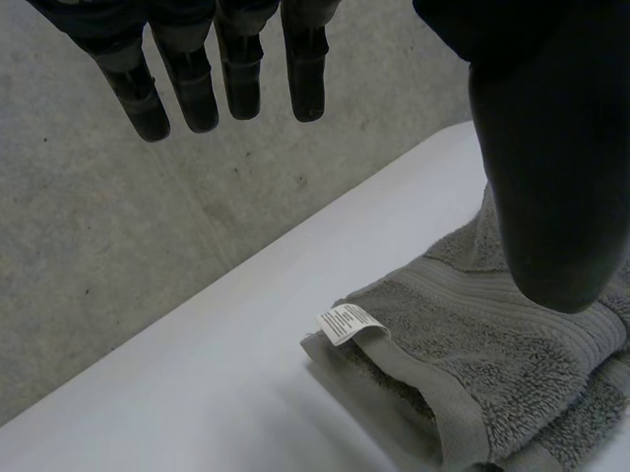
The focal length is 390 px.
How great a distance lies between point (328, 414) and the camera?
0.310 m

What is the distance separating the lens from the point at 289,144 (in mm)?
761

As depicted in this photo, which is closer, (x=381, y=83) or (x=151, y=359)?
(x=151, y=359)

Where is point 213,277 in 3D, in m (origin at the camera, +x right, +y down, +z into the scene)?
(-0.183, 0.069, 0.687)

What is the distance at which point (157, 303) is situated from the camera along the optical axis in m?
0.641

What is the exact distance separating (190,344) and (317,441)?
279 millimetres

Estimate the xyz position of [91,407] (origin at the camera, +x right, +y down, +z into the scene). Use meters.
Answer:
(-0.279, 0.209, 0.474)

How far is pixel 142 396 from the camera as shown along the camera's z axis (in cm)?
44.7

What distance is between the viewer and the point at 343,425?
29.3 cm

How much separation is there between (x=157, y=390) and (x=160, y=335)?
0.476ft

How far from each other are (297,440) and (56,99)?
57.1 centimetres

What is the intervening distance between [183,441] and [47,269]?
37.0 cm

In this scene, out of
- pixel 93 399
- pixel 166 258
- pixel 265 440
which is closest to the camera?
pixel 265 440

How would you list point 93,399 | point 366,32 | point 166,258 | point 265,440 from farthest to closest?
point 366,32 > point 166,258 > point 93,399 > point 265,440

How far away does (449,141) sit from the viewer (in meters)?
0.873

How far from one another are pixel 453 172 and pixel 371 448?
21.65 inches

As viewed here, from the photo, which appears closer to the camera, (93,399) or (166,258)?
(93,399)

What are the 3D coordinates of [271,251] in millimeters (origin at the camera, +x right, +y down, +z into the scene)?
(-82, 22, 705)

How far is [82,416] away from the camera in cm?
46.4

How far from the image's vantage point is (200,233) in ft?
2.214

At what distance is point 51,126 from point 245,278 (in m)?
0.362

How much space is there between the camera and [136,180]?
617 millimetres

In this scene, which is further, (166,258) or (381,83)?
(381,83)
